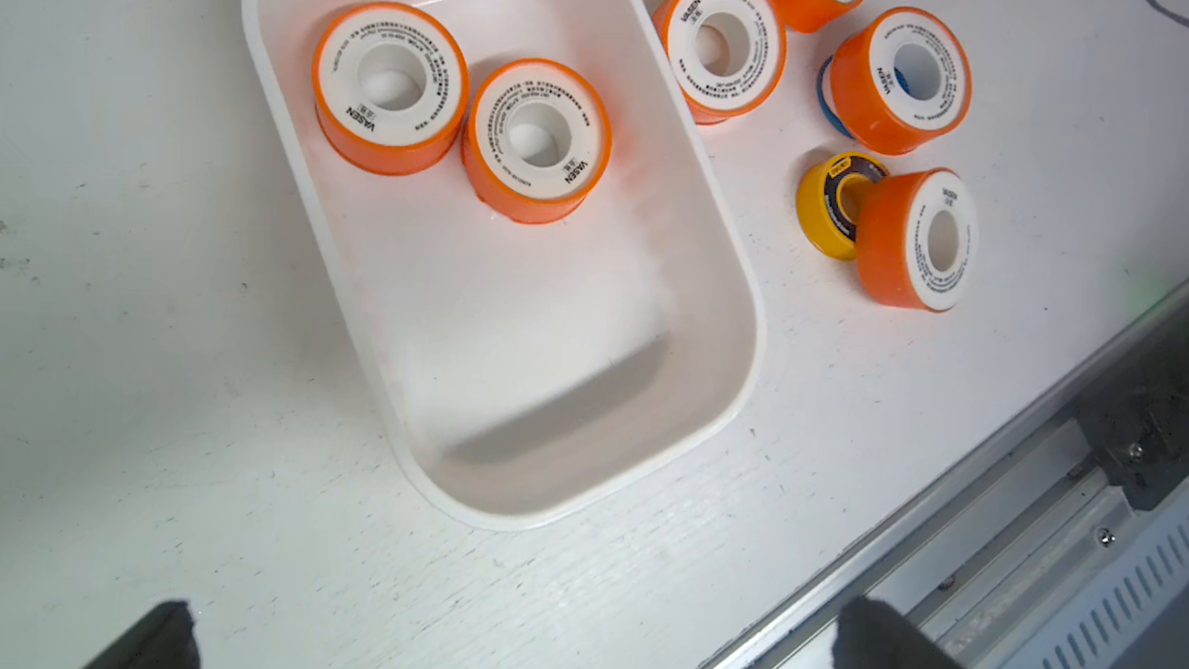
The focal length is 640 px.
Operator: How wide does the orange sealing tape spool located at (391, 76) measure?
Robot: 6.7 cm
